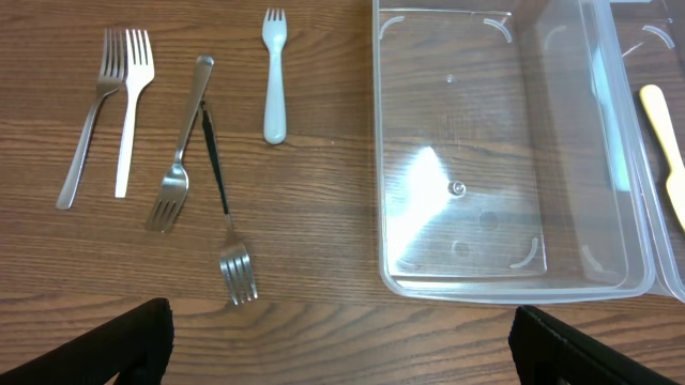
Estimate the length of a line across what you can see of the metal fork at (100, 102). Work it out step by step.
True size ≈ 18.5 cm
Endpoints: (71, 205), (120, 33)
Apparent size = √((120 - 71)² + (205 - 33)²) = 179 px
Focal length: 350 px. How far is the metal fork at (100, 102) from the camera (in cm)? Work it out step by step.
Distance from the camera = focal length × true size / apparent size = 350 × 18.5 / 179 = 36.2 cm
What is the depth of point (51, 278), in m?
0.304
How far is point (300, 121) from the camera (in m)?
0.350
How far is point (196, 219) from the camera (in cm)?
32.2
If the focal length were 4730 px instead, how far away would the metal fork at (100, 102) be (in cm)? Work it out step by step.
Distance from the camera = focal length × true size / apparent size = 4730 × 18.5 / 179 = 488.9 cm
